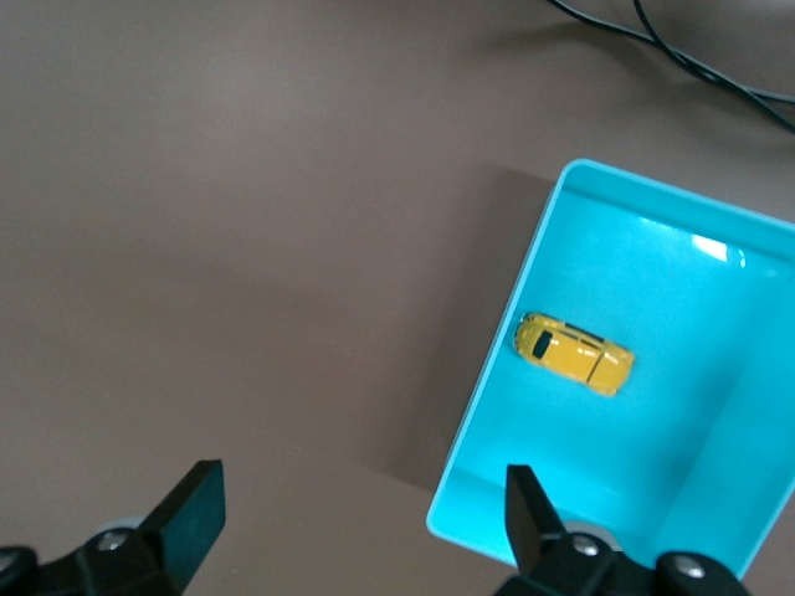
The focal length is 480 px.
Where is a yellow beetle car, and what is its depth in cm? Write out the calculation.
Position in the image: (574, 354)
Opposite edges: (518, 328), (627, 378)
Apparent span = √((627 - 518)² + (378 - 328)²) = 120 px
Actual span ≈ 10.4 cm
Depth = focal length · actual span / apparent span = 480 · 10.4 / 120 = 41.6 cm
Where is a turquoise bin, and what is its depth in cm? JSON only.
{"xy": [657, 472], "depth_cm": 46.1}
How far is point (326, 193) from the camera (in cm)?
46.8
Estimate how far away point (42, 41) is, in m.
0.487
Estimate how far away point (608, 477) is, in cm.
47.2
